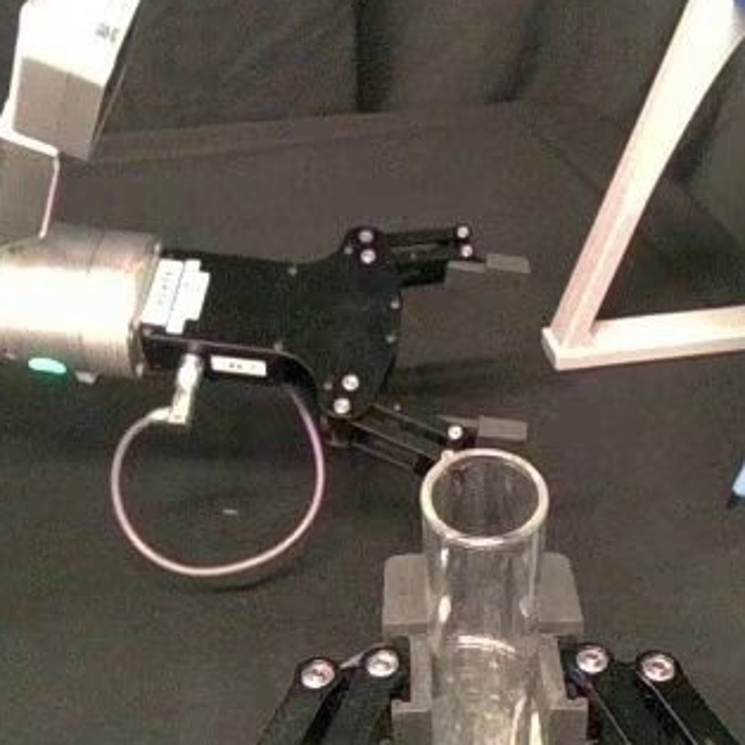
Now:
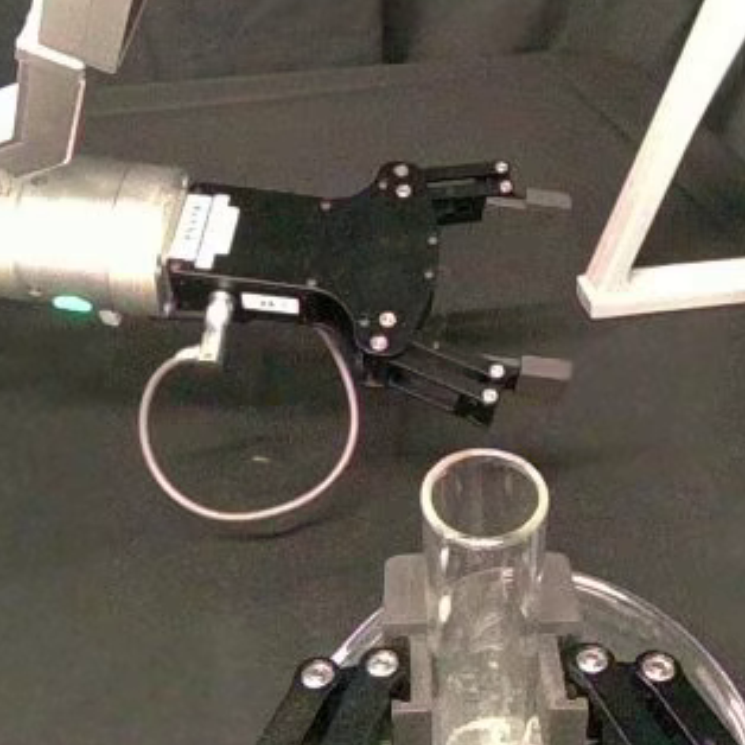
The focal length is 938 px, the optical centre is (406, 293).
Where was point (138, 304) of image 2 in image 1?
[111, 366]
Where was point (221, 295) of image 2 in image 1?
[191, 358]
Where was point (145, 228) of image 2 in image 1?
[118, 295]
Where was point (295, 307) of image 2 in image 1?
[262, 369]
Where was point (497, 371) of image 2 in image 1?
[454, 432]
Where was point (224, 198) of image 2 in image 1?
[195, 263]
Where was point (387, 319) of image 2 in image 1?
[350, 382]
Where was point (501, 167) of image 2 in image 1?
[463, 232]
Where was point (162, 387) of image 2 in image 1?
[134, 445]
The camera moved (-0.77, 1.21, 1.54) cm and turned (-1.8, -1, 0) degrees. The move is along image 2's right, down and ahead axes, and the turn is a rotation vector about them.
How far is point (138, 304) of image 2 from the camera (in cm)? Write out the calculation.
Match in image 1: (111, 366)
Lens distortion: small
Corrected for the turn = (111, 366) rotated by (1.8, 1, 0) degrees = (129, 336)
Parallax in y = 336 - 304 = 32 px
Pixels from centre = 336 - 293 = 43 px
Depth = (focal length * move down - pixels from centre * move ahead) / parallax = (938 * 1.21 - 43 * 1.54) / 32 = (1134.98 - 66.22) / 32 = 1068.76 / 32 = 33.4 cm
